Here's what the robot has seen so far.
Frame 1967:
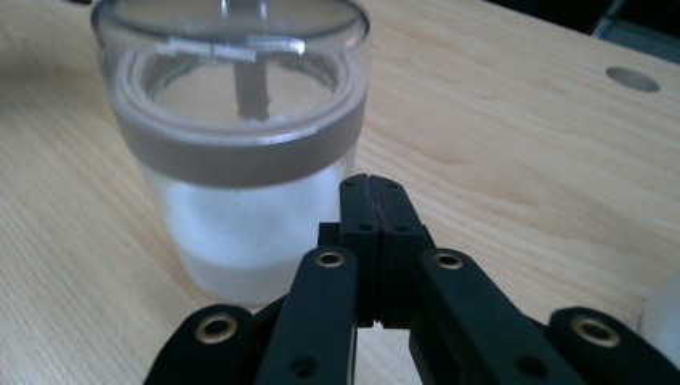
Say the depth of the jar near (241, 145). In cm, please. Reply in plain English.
The camera is separated from the jar near (241, 145) by 8 centimetres.

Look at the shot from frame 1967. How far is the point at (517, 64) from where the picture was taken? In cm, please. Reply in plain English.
The estimated depth of the point at (517, 64) from the camera is 34 centimetres.

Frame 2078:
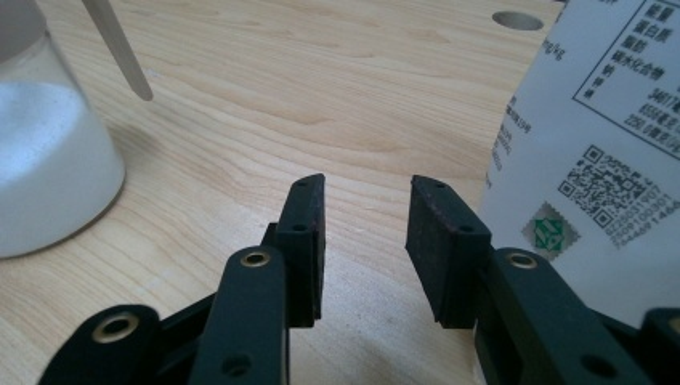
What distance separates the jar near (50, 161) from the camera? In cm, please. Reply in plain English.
The jar near (50, 161) lies at roughly 14 centimetres from the camera.

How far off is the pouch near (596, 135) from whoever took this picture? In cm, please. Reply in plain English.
In camera coordinates, the pouch near (596, 135) has a depth of 8 centimetres.

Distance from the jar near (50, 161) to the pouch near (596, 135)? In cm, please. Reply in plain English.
The pouch near (596, 135) and the jar near (50, 161) are 18 centimetres apart.

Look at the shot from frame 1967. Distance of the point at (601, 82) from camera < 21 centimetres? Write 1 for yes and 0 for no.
0

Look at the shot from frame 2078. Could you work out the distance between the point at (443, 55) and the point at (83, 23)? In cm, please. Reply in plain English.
The direct distance between the point at (443, 55) and the point at (83, 23) works out to 32 centimetres.

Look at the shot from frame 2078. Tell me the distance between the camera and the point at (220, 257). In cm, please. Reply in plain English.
The camera is separated from the point at (220, 257) by 15 centimetres.

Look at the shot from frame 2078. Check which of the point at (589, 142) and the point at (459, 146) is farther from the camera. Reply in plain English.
Of the point at (589, 142) and the point at (459, 146), the more distant from the viewpoint is the point at (459, 146).

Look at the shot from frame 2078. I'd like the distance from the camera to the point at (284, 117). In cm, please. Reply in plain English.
The picture puts the point at (284, 117) at a depth of 22 centimetres.

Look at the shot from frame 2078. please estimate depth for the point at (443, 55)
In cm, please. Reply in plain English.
The range from the camera to the point at (443, 55) is 29 centimetres.

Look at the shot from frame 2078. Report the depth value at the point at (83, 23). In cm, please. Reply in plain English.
The point at (83, 23) lies at roughly 31 centimetres from the camera.

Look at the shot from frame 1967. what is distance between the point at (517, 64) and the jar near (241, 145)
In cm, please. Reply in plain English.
The straight-line distance between the point at (517, 64) and the jar near (241, 145) is 34 centimetres.

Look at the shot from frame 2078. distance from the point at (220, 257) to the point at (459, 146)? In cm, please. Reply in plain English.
From the point at (220, 257) to the point at (459, 146) it is 15 centimetres.

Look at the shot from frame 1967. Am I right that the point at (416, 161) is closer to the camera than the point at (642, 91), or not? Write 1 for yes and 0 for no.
1

